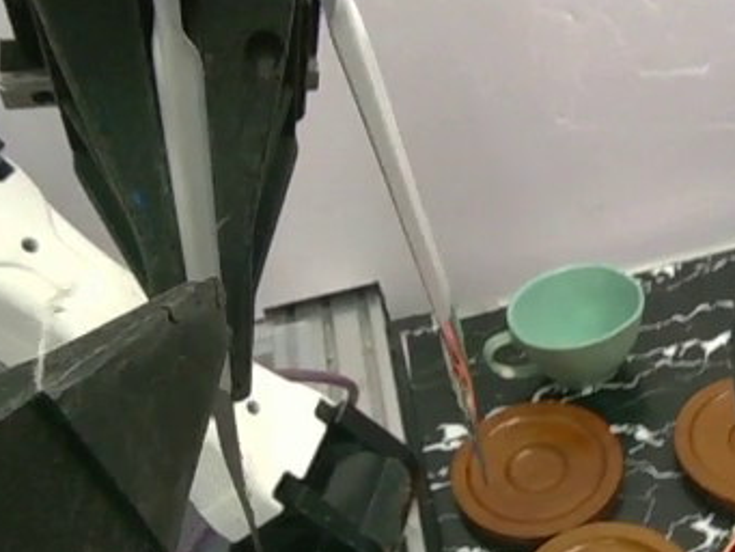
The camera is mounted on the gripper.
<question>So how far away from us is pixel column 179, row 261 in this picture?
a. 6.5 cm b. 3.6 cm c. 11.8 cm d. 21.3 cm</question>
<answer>d</answer>
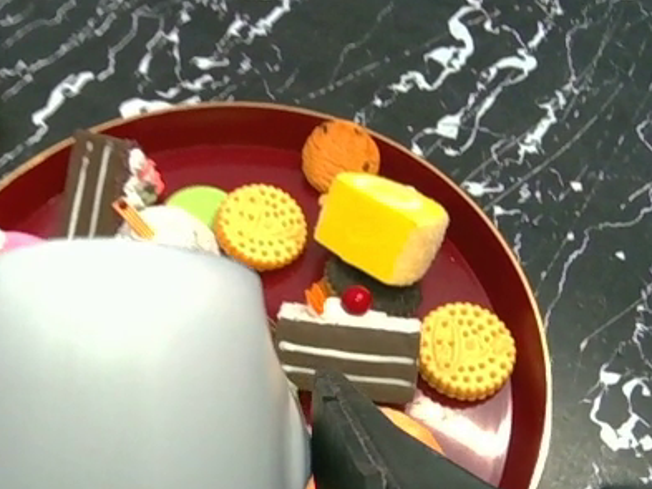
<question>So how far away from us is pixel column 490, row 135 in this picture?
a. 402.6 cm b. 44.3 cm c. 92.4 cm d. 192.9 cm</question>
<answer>b</answer>
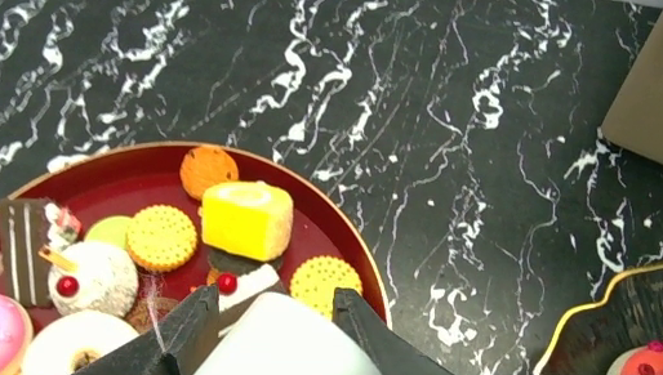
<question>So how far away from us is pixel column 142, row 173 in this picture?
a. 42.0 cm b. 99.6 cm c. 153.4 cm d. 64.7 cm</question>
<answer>a</answer>
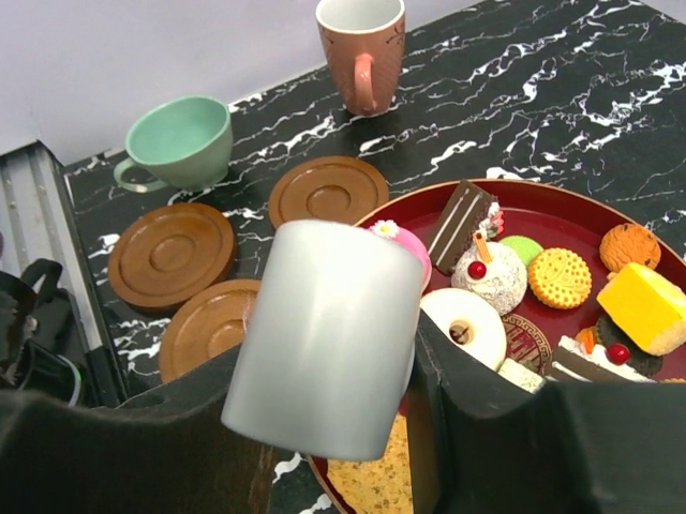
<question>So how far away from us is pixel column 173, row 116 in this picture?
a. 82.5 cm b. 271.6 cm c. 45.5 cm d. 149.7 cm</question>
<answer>c</answer>
